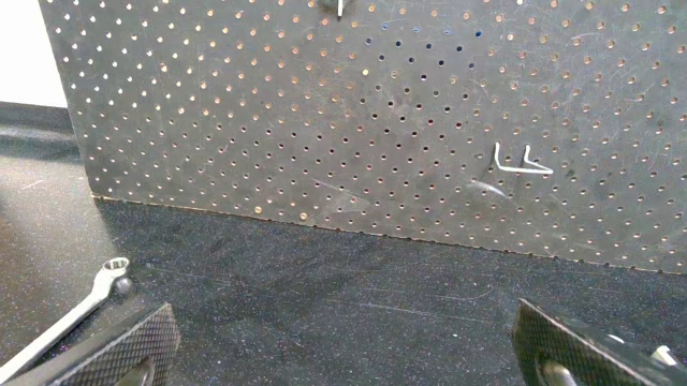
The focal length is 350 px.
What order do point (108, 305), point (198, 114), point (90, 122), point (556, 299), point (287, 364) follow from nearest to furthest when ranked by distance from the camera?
point (287, 364) → point (108, 305) → point (556, 299) → point (198, 114) → point (90, 122)

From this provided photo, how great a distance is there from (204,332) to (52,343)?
0.337 ft

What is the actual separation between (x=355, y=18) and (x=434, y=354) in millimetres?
278

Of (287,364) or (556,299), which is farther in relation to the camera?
(556,299)

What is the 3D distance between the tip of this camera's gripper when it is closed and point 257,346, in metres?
0.189

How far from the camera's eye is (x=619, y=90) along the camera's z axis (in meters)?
0.290

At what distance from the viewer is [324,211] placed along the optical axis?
1.251 feet

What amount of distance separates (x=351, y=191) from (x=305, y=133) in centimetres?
7.7

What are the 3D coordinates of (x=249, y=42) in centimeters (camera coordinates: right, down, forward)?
(-7.9, -13.8, 31.5)

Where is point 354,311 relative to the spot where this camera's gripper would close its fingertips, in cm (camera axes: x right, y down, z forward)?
(1.5, 6.3, 19.5)

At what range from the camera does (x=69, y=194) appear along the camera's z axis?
423mm

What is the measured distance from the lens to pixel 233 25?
0.310 metres

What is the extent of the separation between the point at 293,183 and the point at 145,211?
17.9 centimetres

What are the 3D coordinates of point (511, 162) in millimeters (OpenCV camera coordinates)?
(166, -30, 329)

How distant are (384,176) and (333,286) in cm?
12.1

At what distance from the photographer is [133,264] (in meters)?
0.324

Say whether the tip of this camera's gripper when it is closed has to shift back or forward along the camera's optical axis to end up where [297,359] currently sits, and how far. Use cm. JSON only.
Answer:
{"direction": "forward", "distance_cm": 15.4}

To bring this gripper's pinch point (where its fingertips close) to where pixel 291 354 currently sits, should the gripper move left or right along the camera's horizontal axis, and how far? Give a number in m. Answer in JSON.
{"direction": "left", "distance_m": 0.033}

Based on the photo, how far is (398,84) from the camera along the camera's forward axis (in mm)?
312

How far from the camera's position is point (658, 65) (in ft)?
0.914

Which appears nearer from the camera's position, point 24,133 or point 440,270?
point 440,270

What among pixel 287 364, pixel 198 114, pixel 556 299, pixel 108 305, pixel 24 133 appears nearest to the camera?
pixel 287 364

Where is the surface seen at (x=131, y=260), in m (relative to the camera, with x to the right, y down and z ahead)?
(-0.195, 0.063, 0.330)

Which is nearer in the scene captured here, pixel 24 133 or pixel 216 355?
pixel 216 355

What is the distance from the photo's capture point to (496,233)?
0.363m

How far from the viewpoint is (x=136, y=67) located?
1.118 feet

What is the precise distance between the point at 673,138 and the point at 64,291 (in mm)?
540
